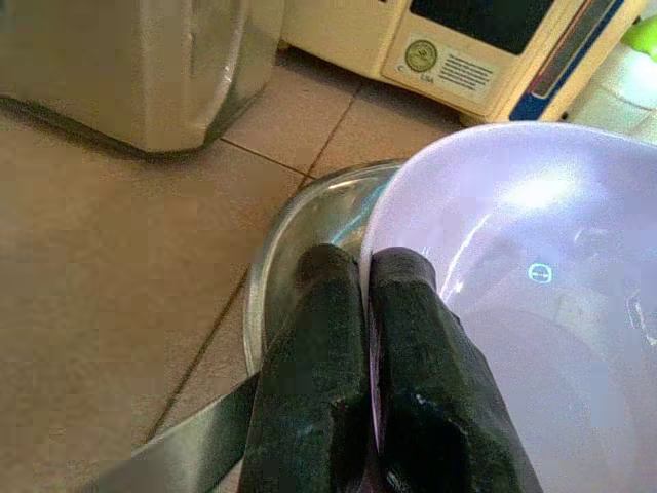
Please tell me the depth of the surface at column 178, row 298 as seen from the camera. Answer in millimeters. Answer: Approximately 146 millimeters.
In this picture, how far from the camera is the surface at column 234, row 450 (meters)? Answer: The camera is 0.065 meters from the surface at column 234, row 450.
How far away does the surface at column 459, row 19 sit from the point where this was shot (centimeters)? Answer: The depth is 23.6 centimeters.
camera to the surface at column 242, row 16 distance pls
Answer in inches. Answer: Roughly 6.6 inches from the viewpoint.
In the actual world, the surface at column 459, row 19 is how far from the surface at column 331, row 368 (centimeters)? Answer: Somewhere around 24.2 centimeters.
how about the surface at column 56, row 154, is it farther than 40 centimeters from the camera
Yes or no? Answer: No.
